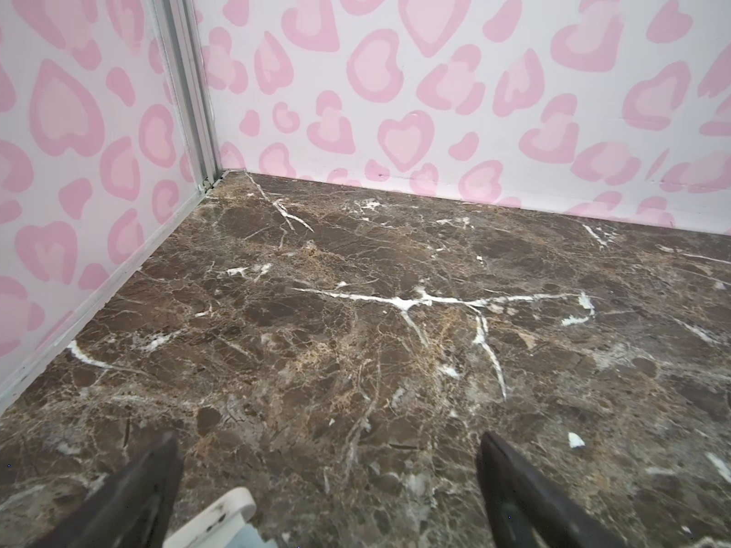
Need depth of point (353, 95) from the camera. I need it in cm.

40.0 centimetres.

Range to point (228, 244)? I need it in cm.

31.4 centimetres.

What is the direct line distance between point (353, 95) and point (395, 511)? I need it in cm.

41.0 centimetres.

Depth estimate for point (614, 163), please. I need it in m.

0.433 metres.

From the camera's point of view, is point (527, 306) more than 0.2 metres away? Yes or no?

Yes.

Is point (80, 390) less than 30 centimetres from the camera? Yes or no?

Yes.

